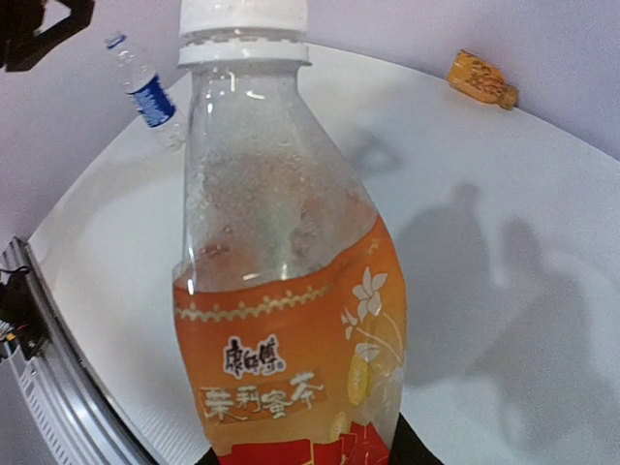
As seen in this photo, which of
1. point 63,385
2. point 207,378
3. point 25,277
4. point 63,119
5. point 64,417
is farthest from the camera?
point 63,119

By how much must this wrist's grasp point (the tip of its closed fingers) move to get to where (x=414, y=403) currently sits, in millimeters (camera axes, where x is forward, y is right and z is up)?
(193, 100, -118)

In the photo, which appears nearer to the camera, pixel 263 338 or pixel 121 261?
pixel 263 338

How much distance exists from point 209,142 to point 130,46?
0.45 m

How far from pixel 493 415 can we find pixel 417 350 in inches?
4.34

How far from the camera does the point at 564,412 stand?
241 mm

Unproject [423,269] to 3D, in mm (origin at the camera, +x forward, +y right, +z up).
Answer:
(353, 125, -43)

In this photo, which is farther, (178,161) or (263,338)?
(178,161)

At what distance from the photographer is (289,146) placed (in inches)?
2.53

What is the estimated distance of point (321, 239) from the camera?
59 mm

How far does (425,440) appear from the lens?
0.872 feet

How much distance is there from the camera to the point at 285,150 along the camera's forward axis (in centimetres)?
6.4

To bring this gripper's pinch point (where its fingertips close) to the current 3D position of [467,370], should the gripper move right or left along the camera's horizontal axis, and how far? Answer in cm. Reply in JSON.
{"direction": "right", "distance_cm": 15.8}

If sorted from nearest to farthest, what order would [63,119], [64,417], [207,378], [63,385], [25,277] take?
1. [207,378]
2. [64,417]
3. [63,385]
4. [25,277]
5. [63,119]

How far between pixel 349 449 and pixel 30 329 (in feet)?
1.92

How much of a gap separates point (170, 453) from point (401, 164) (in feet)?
1.53

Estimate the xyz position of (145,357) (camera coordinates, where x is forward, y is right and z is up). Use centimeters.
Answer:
(35.5, -20.6, -15.7)

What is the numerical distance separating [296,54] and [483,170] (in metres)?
0.41

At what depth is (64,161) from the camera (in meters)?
0.57

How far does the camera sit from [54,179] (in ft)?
1.86

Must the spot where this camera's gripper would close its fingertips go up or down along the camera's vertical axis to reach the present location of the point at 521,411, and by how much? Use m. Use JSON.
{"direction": "down", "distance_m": 0.132}

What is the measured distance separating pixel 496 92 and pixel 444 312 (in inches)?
13.86

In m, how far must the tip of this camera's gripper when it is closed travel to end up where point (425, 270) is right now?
0.29

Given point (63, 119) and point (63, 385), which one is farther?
point (63, 119)

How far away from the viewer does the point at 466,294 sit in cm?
33.0

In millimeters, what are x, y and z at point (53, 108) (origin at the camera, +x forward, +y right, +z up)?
(496, -524, 251)

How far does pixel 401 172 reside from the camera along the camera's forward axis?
42.2 centimetres
